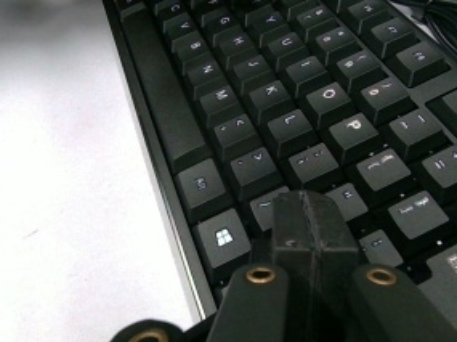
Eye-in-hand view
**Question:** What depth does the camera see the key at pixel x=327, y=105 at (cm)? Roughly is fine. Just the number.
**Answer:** 13

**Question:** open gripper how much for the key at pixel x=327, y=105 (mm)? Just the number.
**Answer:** 17

